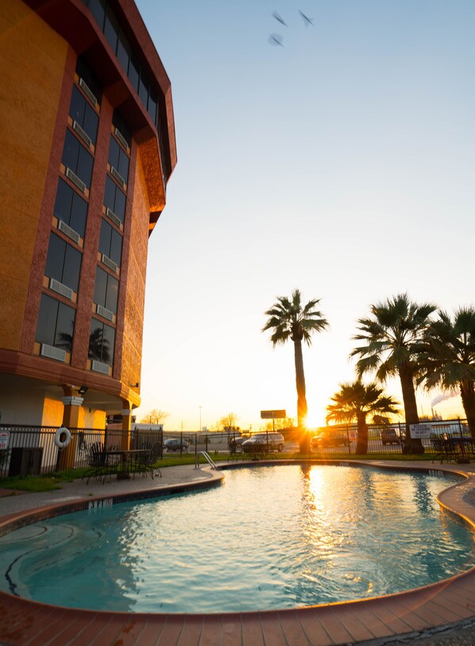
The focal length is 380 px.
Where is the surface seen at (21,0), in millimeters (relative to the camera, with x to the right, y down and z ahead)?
(-10327, -15387, 17953)

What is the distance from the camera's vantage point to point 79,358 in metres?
18.7

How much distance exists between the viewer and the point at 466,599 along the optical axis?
124 inches

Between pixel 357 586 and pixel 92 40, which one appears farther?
pixel 92 40

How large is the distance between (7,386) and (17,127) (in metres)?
11.8

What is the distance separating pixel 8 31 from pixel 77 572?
22375mm

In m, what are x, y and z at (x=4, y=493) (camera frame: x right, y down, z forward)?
(-6.08, 4.44, 9.82)

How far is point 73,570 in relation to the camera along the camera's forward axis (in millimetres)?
5117

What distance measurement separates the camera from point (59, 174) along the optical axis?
18.5 meters

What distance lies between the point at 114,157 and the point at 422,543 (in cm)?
2530

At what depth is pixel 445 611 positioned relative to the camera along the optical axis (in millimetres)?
2961

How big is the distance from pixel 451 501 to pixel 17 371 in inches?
592

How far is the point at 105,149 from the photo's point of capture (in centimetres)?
2258

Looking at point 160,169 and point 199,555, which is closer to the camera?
point 199,555

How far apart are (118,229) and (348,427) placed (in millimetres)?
19240

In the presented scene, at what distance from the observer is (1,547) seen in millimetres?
5777

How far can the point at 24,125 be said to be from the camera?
16891 mm

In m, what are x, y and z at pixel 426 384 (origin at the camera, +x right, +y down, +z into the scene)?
(9.88, 3.23, 19.62)

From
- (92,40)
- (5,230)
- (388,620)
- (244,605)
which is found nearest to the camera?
(388,620)

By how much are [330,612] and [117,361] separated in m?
21.0

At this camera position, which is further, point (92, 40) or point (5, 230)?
point (92, 40)

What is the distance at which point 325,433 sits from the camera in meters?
35.6

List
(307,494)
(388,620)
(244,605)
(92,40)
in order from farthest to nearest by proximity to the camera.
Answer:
1. (92,40)
2. (307,494)
3. (244,605)
4. (388,620)
